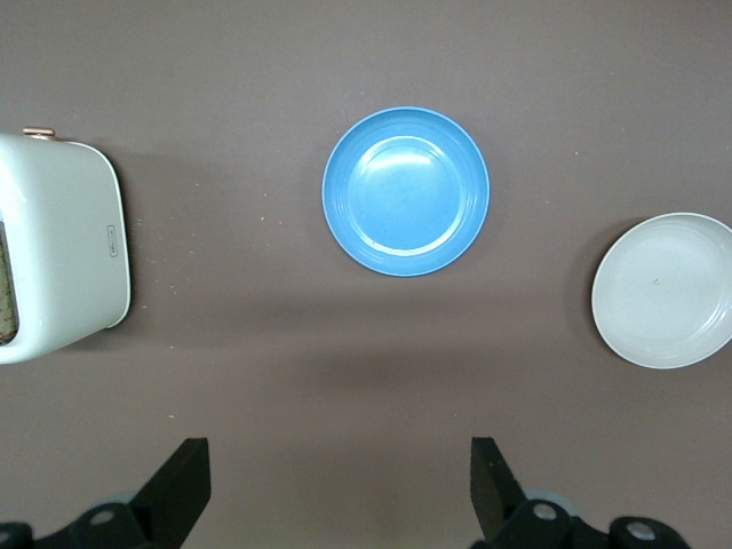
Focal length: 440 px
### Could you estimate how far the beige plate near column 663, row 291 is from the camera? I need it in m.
Around 0.553 m.

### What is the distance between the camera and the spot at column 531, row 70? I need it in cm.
Around 52.0 cm.

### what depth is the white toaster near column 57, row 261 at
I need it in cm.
Around 43.5 cm.

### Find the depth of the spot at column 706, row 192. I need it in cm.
Around 53.9 cm.

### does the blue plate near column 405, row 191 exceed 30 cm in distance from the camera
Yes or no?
Yes.

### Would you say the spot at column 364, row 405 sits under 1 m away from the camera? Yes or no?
Yes.

